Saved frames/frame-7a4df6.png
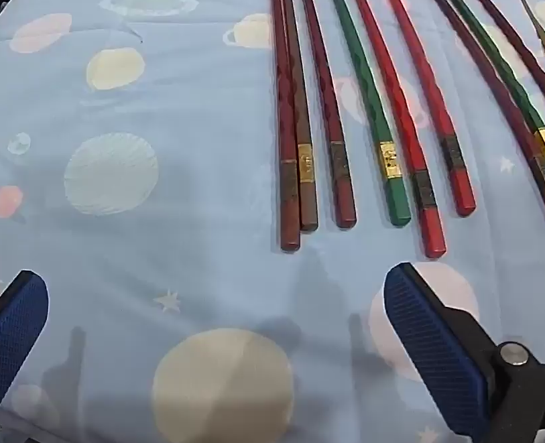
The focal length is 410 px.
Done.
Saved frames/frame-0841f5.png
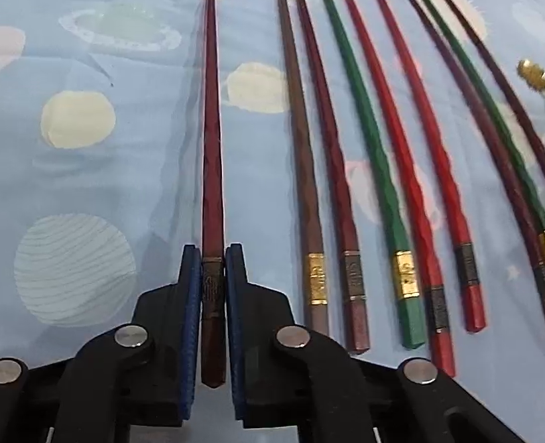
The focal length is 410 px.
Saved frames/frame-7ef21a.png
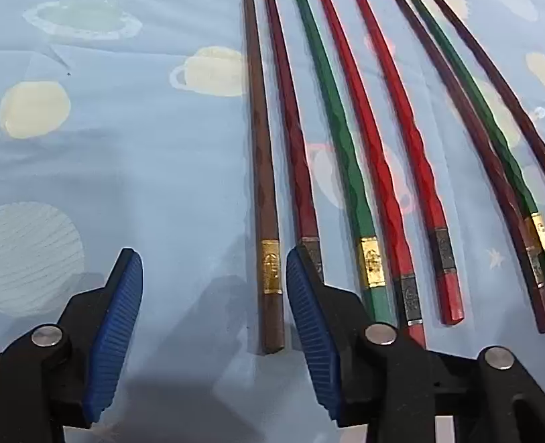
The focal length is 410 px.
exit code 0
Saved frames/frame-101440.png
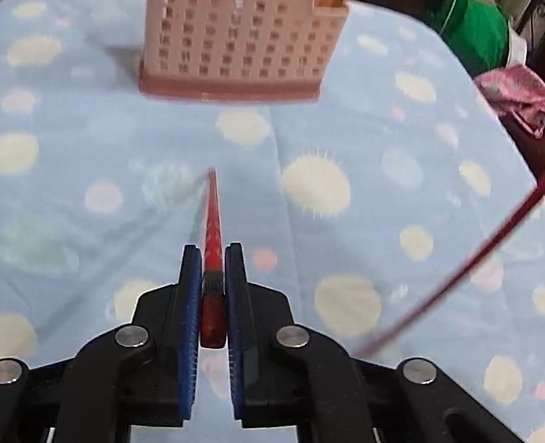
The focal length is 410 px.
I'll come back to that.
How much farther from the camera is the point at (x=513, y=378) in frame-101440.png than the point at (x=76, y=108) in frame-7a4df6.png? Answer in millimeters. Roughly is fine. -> 101 mm
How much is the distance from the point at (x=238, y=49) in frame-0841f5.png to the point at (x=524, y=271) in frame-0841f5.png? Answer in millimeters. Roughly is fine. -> approximately 189 mm
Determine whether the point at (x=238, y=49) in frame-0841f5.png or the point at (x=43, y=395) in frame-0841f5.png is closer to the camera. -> the point at (x=43, y=395) in frame-0841f5.png
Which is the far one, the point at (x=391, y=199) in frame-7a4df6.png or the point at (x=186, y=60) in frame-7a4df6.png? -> the point at (x=186, y=60) in frame-7a4df6.png
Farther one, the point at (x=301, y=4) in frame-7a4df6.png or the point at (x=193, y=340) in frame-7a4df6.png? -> the point at (x=301, y=4) in frame-7a4df6.png
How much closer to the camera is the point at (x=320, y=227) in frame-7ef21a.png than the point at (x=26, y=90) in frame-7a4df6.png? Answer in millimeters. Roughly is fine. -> 46 mm
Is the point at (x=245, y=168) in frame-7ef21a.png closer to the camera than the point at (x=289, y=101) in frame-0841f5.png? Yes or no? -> yes
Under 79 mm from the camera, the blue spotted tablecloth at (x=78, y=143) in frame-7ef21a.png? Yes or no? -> no
